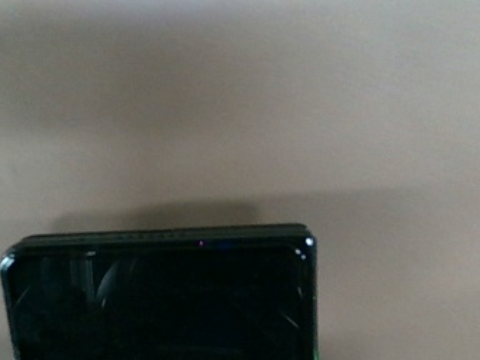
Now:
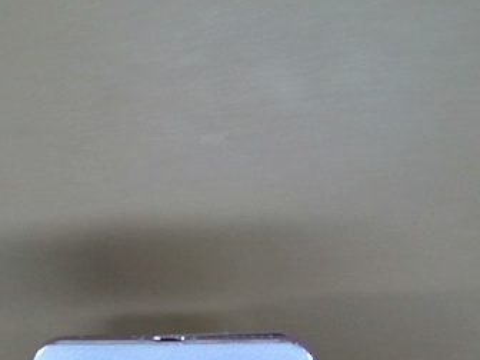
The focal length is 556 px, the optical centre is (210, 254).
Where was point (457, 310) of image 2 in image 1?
[14, 188]
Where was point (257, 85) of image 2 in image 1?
out of view
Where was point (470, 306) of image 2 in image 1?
[33, 181]
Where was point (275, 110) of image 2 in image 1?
out of view
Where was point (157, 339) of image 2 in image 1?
moved
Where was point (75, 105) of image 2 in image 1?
out of view
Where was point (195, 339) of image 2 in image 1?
moved
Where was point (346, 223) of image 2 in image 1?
out of view
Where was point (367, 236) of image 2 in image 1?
out of view
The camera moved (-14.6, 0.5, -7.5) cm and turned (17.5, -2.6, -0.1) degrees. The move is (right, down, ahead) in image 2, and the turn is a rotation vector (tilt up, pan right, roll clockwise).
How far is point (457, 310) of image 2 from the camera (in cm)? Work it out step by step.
Match in image 1: (14, 188)
Lens distortion: small
Without the rotation = (14, 188) rotated by (-17.5, 2.6, 0.1) degrees = (40, 359)
Disparity in x = 40 - 457 = -417 px
Pixels from centre = 40 - 210 = -170 px
Depth = (focal length * move right - pixels from centre * move ahead) / disparity = (556 * (-14.6) - (-170) * (-7.5)) / (-417) = (-8117.6 - 1275) / (-417) = -9392.6 / (-417) = 22.5 cm
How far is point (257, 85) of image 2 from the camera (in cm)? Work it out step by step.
Match in image 1: out of view, so can't triangulate
Depth by eye ~ 20.8 cm
